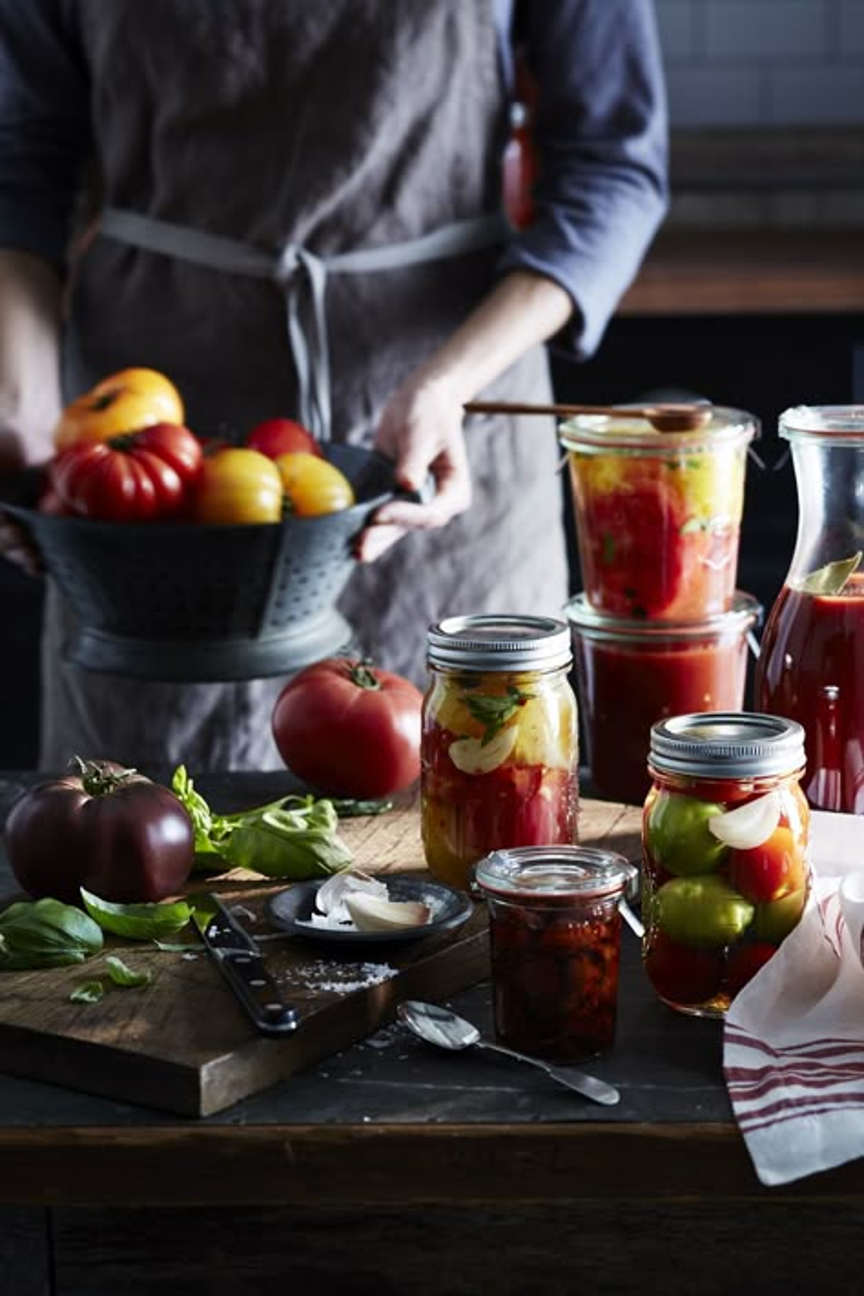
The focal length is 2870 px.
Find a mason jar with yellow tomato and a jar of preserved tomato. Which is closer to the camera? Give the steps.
Mason jar with yellow tomato: at (498, 740), depth ≈ 147.0 cm
Jar of preserved tomato: at (722, 853), depth ≈ 132.6 cm
Compare the depths: 132.6 < 147.0
Closer to the camera: jar of preserved tomato
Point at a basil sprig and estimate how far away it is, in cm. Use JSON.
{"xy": [267, 835], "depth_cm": 150.5}
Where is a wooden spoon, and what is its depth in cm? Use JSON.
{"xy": [615, 411], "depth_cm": 163.5}
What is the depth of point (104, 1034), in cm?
129.2
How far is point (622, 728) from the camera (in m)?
1.674
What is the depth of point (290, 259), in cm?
209.8
